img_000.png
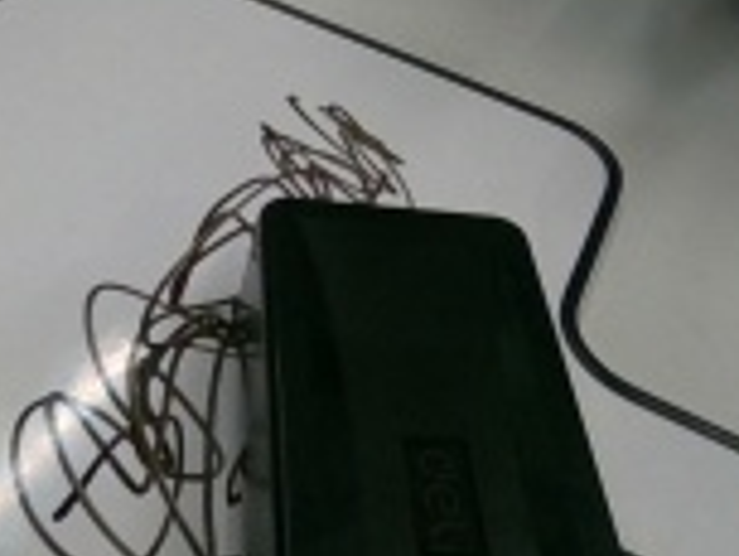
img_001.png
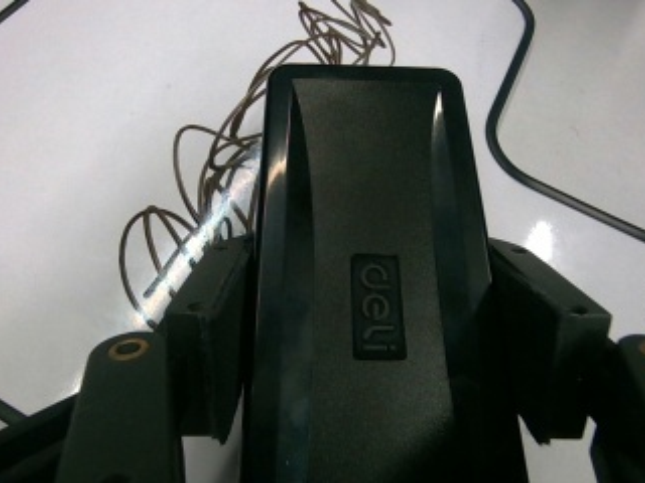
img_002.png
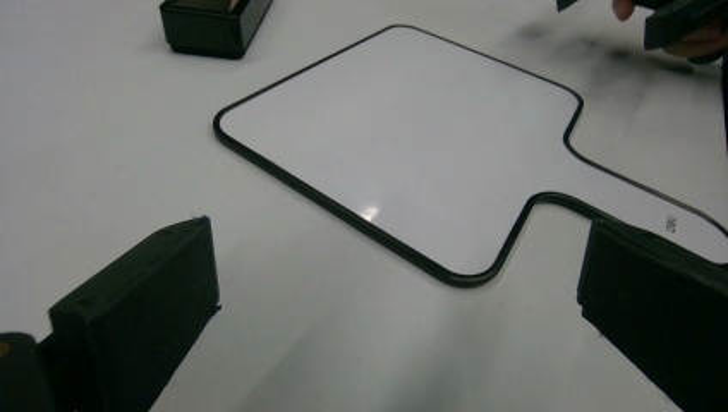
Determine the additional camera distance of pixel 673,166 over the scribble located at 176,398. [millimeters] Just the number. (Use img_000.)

101

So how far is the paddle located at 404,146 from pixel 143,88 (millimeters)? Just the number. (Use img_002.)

156

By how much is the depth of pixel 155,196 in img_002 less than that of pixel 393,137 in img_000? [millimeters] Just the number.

97

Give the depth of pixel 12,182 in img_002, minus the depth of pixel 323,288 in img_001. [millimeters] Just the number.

81

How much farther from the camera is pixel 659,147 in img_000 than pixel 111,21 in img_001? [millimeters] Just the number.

141

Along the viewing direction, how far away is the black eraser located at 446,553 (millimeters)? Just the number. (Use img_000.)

142

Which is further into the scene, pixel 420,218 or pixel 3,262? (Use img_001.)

pixel 3,262

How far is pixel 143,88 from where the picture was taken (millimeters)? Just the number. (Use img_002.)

217

